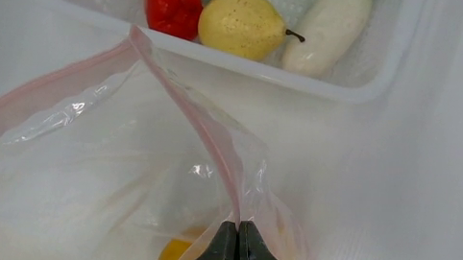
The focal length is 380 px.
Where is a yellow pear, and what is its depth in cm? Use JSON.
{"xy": [240, 24], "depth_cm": 35.6}
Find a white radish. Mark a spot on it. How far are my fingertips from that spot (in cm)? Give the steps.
Where the fingertips would meet: at (238, 228), depth ≈ 14.9 cm
White radish: at (334, 22), depth ≈ 37.2 cm
Ahead = object depth - fingertip depth = 37.2 - 14.9 = 22.3 cm
Right of the fingertips ≈ 9.0 cm
Down from the fingertips ≈ -17.4 cm
Distance = √(ahead² + right² + down²) = √(22.3² + 9.0² + (-17.4)²) = 29.7 cm
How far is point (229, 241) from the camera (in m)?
0.119
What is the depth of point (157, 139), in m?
0.375
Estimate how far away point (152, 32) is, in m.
0.328
